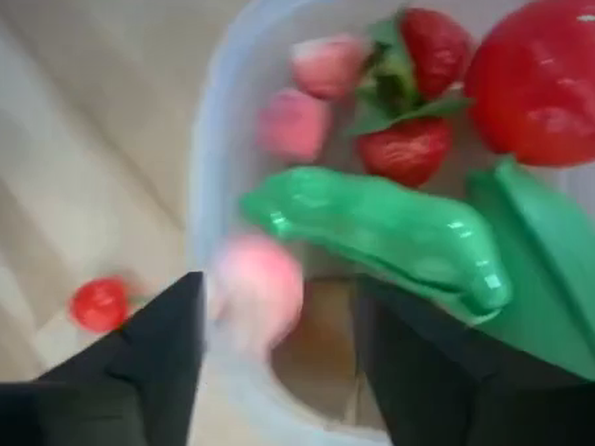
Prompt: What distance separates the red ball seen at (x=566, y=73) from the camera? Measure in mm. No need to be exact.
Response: 124

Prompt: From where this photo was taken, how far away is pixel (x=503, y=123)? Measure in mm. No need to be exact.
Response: 133

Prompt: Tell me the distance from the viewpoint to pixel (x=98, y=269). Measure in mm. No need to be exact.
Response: 190

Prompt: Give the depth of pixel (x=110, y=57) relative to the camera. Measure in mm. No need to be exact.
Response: 185

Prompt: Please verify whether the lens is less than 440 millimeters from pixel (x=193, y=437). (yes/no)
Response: Yes

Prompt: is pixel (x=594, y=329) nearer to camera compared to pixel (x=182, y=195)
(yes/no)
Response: Yes

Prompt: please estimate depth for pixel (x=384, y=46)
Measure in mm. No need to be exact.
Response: 135

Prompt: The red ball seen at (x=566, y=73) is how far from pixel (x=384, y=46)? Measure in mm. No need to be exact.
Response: 49

